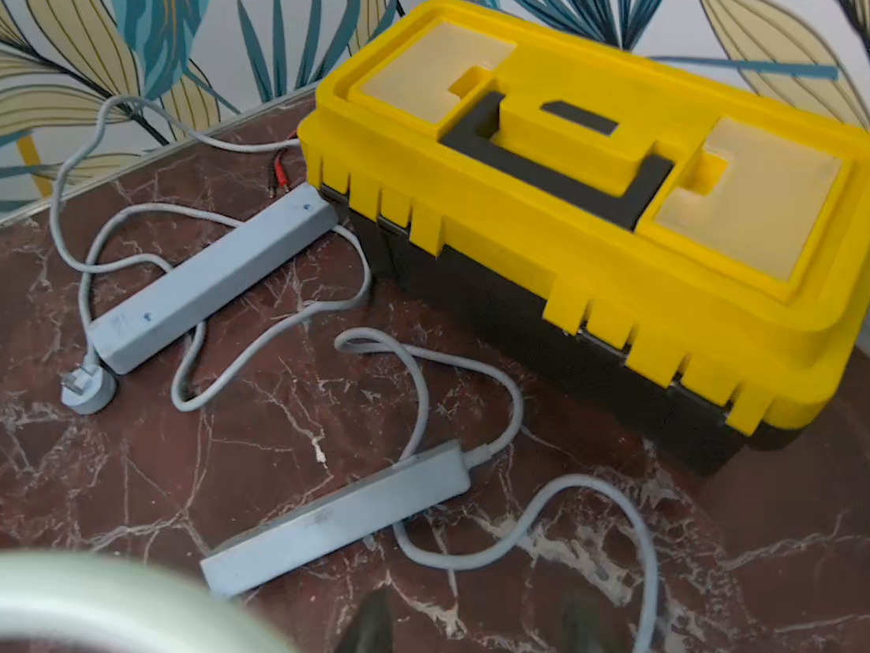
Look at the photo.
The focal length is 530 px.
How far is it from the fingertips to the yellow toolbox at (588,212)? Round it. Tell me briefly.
Straight-line range from the fingertips to the yellow toolbox at (588,212): 22 cm.
